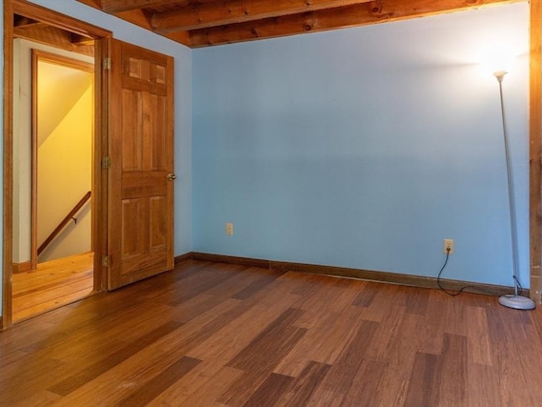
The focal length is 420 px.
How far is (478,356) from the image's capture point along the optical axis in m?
2.20

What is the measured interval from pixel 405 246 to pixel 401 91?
4.19 feet

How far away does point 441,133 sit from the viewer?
333 cm

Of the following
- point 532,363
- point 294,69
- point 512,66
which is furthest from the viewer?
point 294,69

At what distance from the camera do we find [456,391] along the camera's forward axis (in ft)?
6.09

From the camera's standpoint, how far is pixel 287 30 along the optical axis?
12.5 feet

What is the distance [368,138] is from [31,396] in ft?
9.64

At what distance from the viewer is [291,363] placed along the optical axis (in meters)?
2.10

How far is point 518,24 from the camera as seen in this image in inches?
122

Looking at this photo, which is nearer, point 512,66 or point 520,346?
point 520,346

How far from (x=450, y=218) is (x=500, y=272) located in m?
0.53

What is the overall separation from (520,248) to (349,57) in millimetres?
2042

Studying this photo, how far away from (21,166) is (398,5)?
364 centimetres

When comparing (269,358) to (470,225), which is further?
(470,225)

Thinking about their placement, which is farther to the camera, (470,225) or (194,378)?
(470,225)

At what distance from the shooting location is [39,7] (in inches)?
104

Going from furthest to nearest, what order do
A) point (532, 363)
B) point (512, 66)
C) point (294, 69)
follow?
1. point (294, 69)
2. point (512, 66)
3. point (532, 363)

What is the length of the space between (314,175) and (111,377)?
7.96ft

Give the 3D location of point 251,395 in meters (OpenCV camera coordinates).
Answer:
(-0.08, 0.83, 1.81)

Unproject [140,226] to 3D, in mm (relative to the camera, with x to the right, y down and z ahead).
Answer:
(-1124, 197, 3558)

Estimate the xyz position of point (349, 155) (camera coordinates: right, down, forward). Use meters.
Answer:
(0.68, -0.42, 3.65)

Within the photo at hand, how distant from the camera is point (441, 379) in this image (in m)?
1.96

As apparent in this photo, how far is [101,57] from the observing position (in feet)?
10.5
